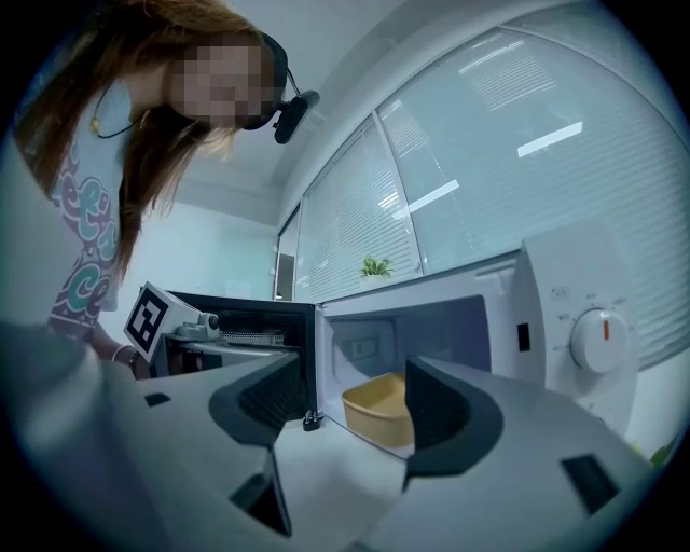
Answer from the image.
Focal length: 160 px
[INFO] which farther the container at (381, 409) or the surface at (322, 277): the surface at (322, 277)
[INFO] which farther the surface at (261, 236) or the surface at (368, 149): the surface at (261, 236)
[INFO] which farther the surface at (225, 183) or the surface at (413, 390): the surface at (225, 183)
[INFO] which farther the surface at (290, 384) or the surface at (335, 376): the surface at (335, 376)
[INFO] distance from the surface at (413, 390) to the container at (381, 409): 0.21m
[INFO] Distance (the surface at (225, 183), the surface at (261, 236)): 1.10m
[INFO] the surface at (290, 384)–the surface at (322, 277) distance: 0.92m
